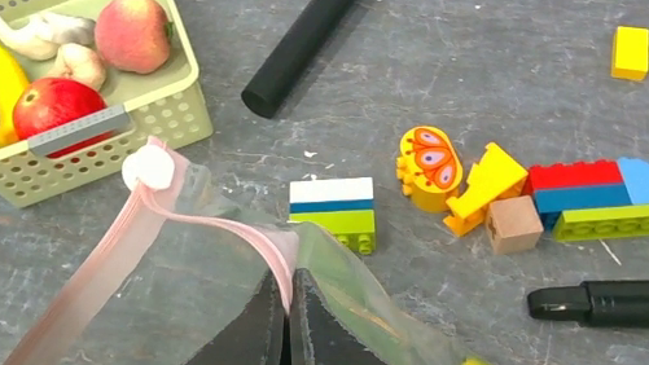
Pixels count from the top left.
Prompt: Which horizontal direction does the basket @ (183, 115) take toward the tomato @ (48, 105) in this image, right or left? Return JSON.
Response: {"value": "left"}

Prompt: would moving the gripper left put more distance between it and the pinkish fruit @ (134, 33)? Return JSON.
Response: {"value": false}

Prompt: On screen, relative to the pinkish fruit @ (134, 33), is the basket @ (183, 115) up or down? Return JSON.
Response: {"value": "down"}

